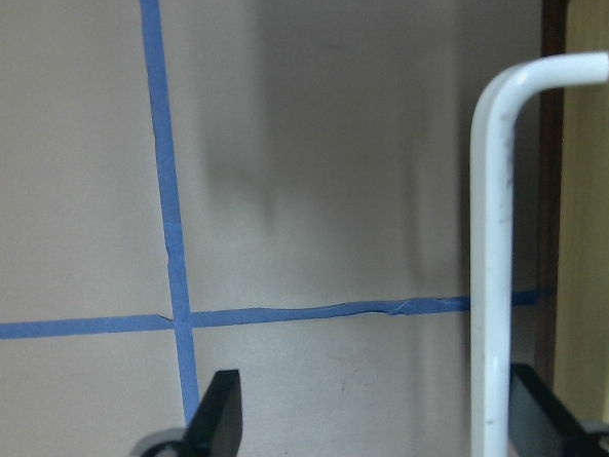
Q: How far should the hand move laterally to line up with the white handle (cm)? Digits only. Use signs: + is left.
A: -3.3
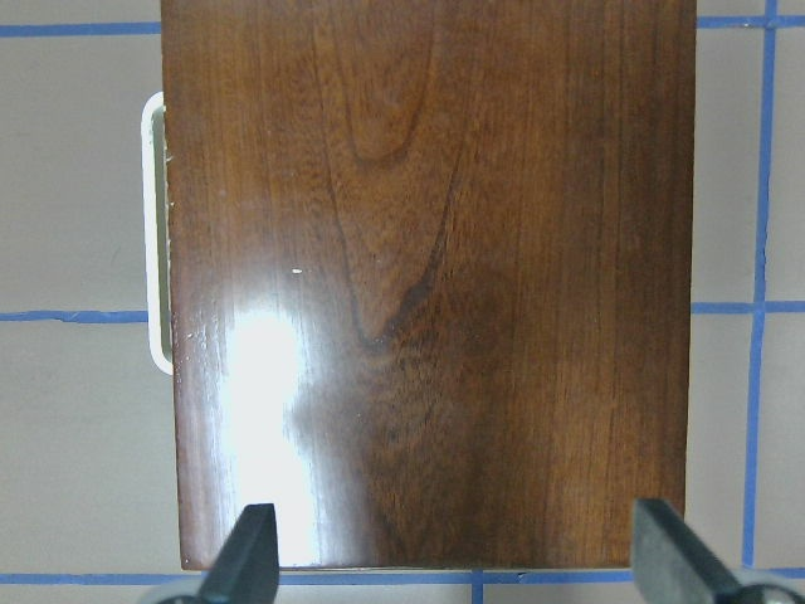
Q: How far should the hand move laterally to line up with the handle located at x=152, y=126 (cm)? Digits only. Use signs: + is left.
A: 16.6
